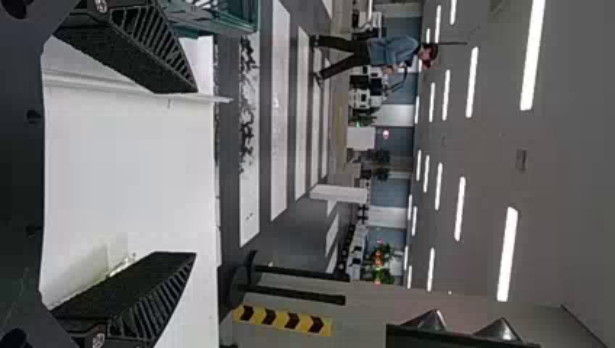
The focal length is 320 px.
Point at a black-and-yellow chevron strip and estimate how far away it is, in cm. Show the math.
Location: (306, 324)
Edge pixels: (234, 312), (331, 328)
Size in the image = √((331 - 234)² + (328 - 312)²) = 98 px
Physical size ≈ 77.7 cm
Distance from the camera = focal length · physical size / size in the image = 320 · 77.7 / 98 = 253.7 cm
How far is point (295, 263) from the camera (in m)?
4.429
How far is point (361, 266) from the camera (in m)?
10.347
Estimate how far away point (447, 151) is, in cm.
763.9
